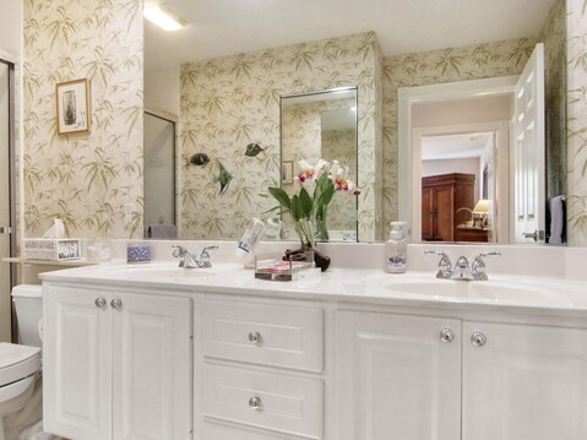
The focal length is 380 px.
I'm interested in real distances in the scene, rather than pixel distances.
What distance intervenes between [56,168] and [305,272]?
5.16ft

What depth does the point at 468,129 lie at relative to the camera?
4.72ft

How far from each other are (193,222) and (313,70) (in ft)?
2.88

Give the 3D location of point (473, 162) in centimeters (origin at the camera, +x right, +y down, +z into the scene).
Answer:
(66, -21, 143)

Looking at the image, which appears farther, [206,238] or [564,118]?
[206,238]

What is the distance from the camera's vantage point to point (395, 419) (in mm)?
975

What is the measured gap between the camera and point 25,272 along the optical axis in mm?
1930

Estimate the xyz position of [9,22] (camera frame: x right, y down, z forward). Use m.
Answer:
(-1.66, -1.15, 2.09)

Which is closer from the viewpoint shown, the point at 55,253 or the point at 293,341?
the point at 293,341

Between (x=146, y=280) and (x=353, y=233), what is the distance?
813 millimetres

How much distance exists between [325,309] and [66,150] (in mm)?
1726

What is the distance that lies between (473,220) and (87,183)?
1833 millimetres

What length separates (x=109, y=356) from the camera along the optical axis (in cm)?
125

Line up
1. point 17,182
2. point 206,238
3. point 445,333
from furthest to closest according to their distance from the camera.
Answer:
point 17,182, point 206,238, point 445,333

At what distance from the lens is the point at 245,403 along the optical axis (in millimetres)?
1103

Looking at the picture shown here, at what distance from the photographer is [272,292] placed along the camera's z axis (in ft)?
3.49

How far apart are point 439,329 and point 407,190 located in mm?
678

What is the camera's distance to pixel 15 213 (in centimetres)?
205

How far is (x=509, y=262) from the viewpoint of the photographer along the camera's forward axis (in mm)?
1374

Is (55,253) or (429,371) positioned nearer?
(429,371)

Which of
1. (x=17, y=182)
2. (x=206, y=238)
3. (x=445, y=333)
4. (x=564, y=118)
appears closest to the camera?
(x=445, y=333)

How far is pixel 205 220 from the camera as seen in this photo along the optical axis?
1.76m

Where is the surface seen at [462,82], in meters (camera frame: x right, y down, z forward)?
(0.63, -0.52, 1.44)
